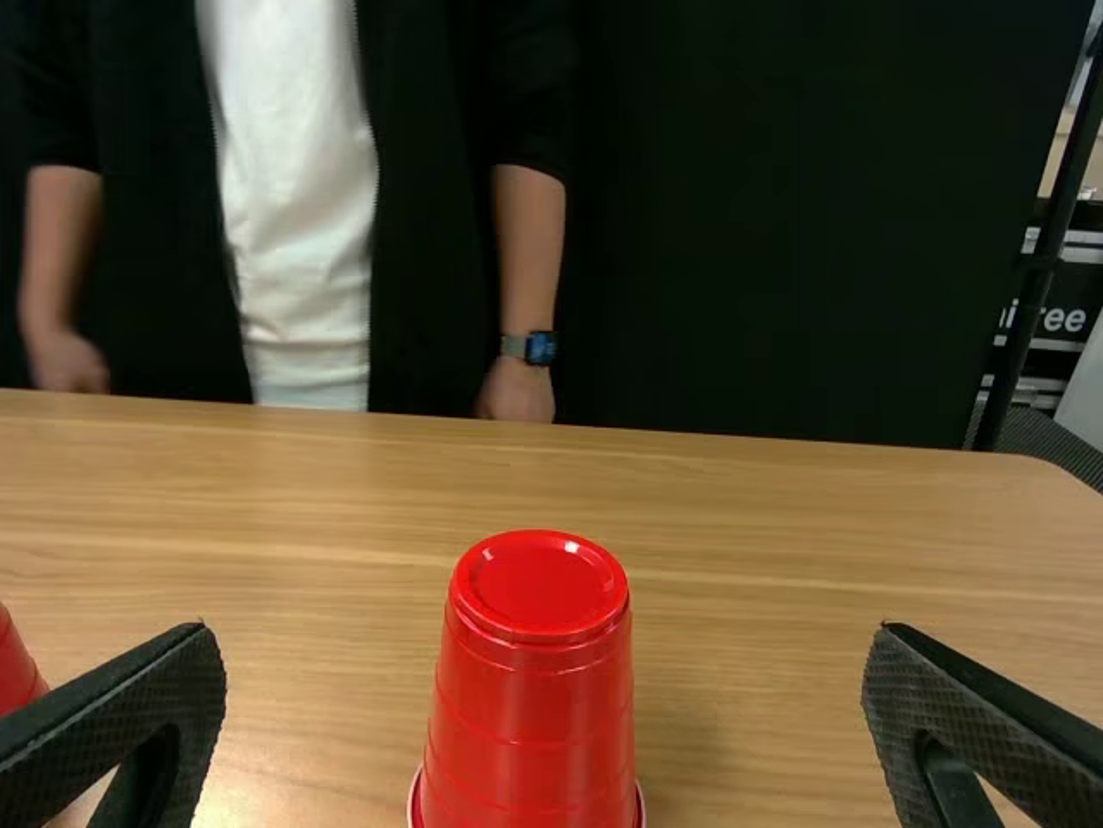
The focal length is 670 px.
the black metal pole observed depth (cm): 75.0
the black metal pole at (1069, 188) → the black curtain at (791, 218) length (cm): 32.5
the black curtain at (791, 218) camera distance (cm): 73.6
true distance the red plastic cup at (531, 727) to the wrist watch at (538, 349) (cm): 46.8
